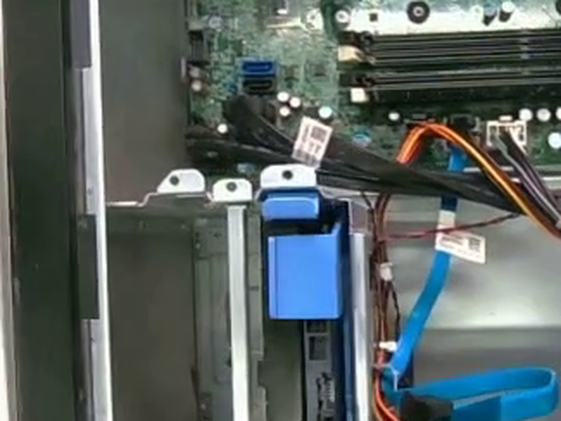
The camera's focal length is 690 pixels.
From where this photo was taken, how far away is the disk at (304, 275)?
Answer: Roughly 21.5 cm
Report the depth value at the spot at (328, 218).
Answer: Roughly 22.8 cm
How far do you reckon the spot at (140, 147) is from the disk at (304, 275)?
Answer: Roughly 10.3 cm
